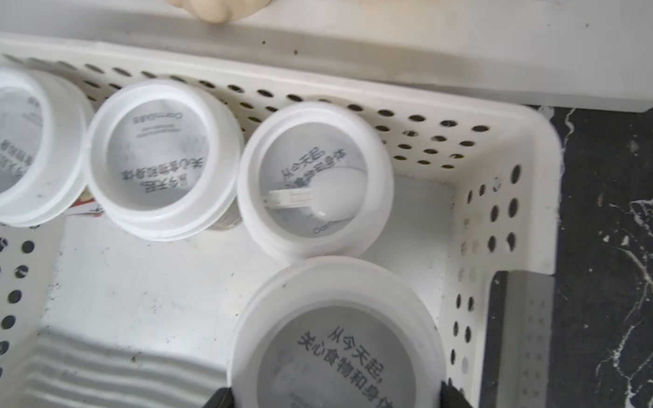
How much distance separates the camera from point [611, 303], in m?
0.193
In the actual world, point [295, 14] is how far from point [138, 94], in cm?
12.4
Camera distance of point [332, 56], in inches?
8.7
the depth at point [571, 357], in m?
0.189
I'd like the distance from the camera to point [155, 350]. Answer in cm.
20.7
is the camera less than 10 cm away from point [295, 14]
Nope.
